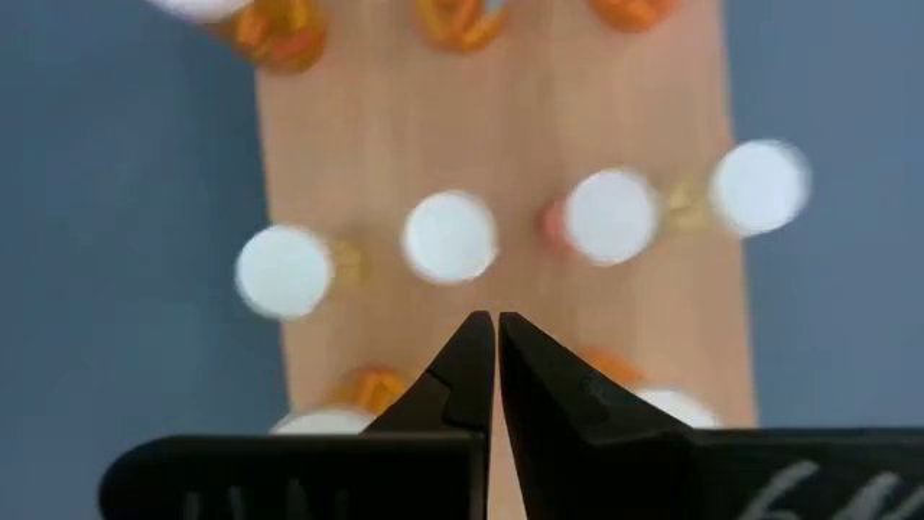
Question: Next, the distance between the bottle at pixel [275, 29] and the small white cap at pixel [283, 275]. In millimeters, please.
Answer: approx. 98 millimeters

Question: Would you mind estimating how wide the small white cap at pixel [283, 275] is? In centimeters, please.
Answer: approx. 2.8 centimeters

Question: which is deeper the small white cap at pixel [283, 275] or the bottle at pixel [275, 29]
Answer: the bottle

